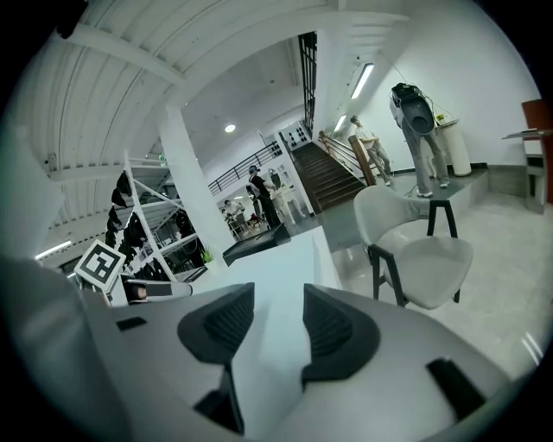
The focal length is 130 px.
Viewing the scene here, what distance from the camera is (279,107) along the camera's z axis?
5.644 metres

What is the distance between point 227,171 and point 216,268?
7346 mm

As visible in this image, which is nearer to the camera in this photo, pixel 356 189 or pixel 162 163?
pixel 162 163

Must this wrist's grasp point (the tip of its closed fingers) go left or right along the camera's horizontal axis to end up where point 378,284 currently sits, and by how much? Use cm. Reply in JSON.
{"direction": "right", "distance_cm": 52.1}

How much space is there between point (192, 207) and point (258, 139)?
699.8cm

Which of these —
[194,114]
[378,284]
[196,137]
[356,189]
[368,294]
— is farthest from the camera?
[196,137]

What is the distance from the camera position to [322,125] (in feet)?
13.118

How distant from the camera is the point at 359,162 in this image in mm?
2563

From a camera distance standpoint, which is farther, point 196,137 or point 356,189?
point 196,137

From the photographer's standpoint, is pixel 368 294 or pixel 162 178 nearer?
pixel 368 294

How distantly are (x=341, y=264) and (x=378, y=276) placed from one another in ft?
2.074

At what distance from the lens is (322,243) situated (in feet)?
1.352

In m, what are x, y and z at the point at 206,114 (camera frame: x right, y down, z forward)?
(-3.191, -4.728, 4.368)

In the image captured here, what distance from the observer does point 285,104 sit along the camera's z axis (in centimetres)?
553.4

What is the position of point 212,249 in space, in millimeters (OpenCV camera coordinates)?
(-685, 303, 1268)

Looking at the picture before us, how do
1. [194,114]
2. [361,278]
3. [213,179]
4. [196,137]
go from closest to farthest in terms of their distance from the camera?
[361,278] → [194,114] → [196,137] → [213,179]

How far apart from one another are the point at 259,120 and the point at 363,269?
7.859 meters

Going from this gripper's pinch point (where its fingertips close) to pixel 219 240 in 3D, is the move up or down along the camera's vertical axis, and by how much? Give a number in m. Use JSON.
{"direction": "down", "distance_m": 0.157}

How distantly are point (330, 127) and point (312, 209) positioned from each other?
12.843 ft

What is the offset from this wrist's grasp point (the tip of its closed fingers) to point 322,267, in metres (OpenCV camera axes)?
(0.116, 0.060, 0.195)

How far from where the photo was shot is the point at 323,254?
35.4cm

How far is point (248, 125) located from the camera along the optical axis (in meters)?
6.026

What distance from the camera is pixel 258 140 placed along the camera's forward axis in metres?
6.605

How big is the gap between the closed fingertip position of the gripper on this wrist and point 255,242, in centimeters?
40.1

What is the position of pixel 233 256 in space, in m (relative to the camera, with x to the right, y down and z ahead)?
(-0.174, 0.140, 0.485)

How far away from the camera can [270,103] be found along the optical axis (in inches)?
210.92

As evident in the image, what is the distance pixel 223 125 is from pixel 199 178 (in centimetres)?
648.9
